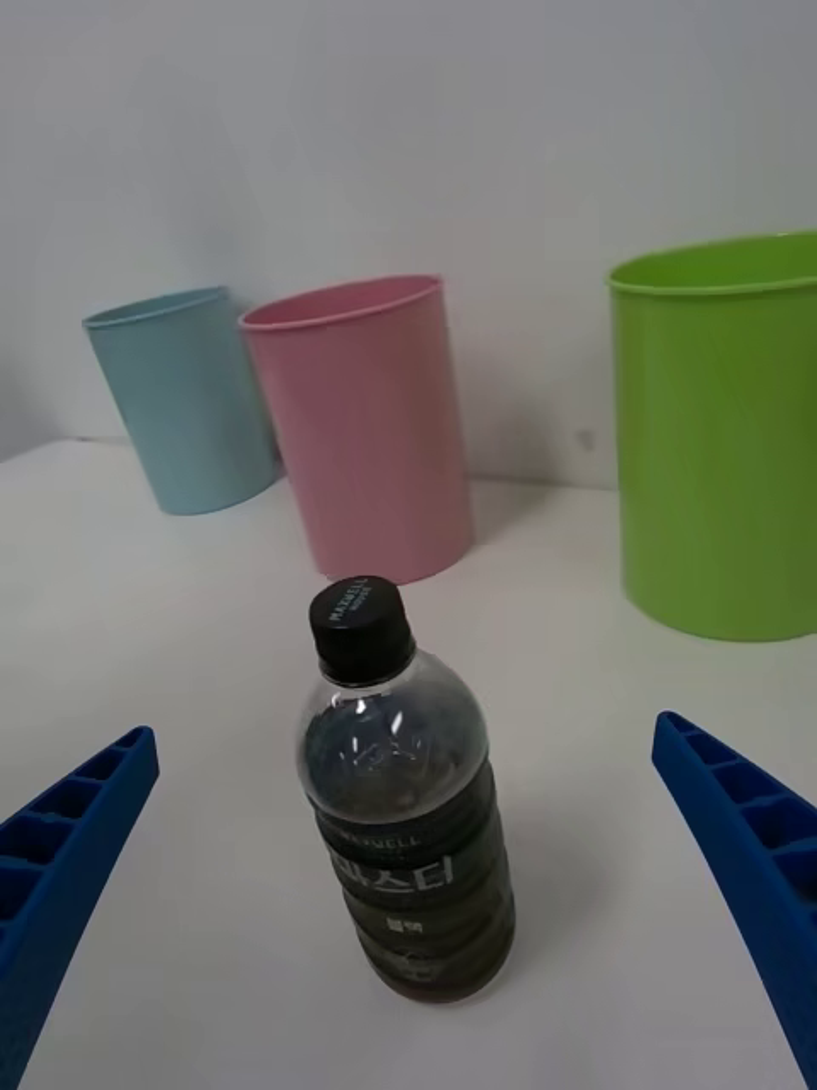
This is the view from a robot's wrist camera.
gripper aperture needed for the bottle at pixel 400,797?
6 centimeters.

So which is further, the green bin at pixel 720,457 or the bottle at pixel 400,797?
The green bin.

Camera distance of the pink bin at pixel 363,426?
50 centimeters.

